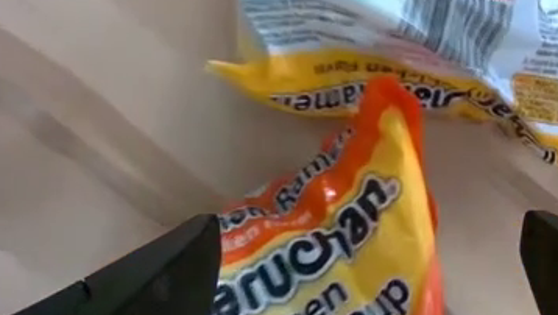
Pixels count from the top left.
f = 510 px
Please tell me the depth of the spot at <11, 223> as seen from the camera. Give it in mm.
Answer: Looks like 184 mm.
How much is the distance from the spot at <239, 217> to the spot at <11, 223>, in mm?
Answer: That's roughly 81 mm.
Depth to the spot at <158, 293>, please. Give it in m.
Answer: The camera is 0.078 m from the spot at <158, 293>.
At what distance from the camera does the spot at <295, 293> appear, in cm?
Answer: Approximately 13.6 cm.
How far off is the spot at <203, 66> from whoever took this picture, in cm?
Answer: 19.2 cm or so.
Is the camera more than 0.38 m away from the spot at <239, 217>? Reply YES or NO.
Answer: NO
